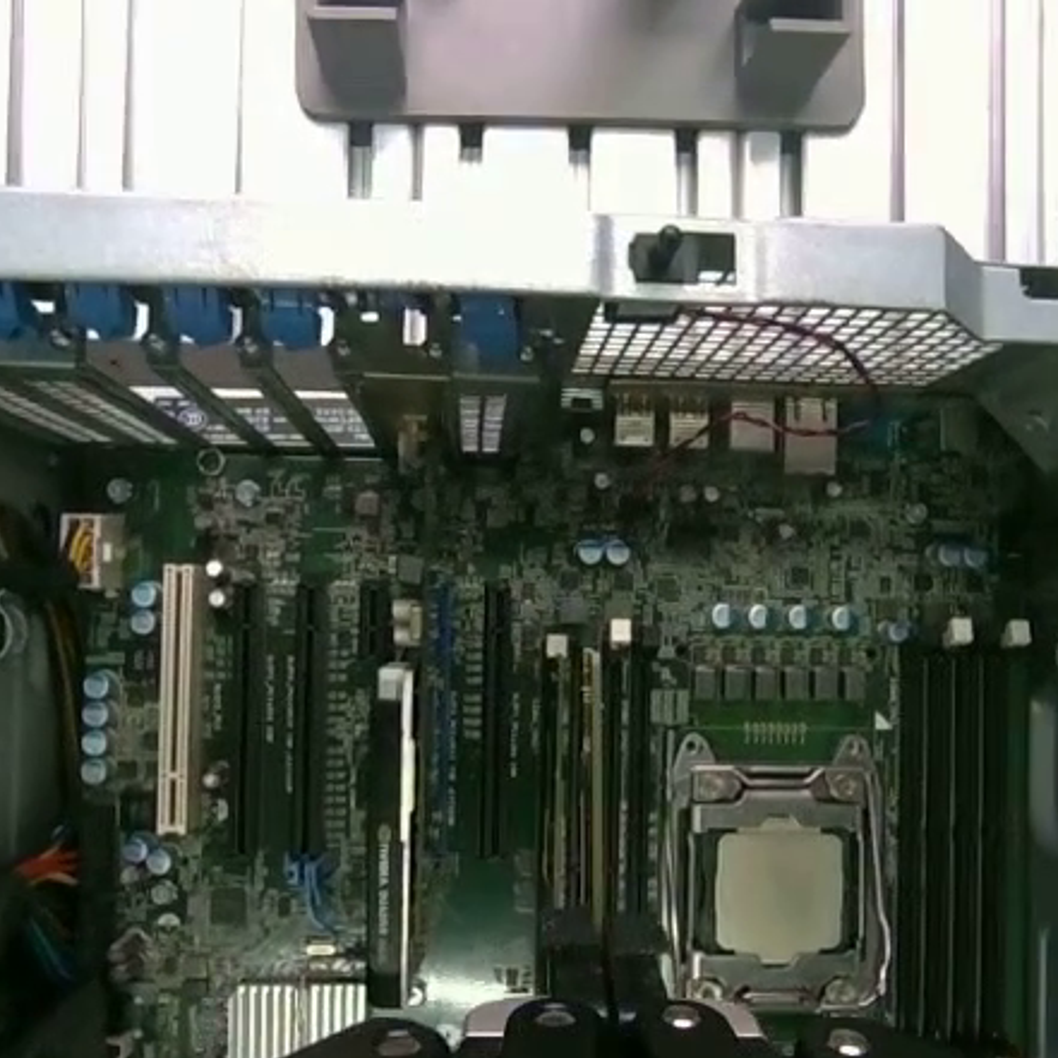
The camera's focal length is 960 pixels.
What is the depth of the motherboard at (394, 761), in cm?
32.2
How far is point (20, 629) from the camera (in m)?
0.27
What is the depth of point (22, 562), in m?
0.25
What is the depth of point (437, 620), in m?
0.32
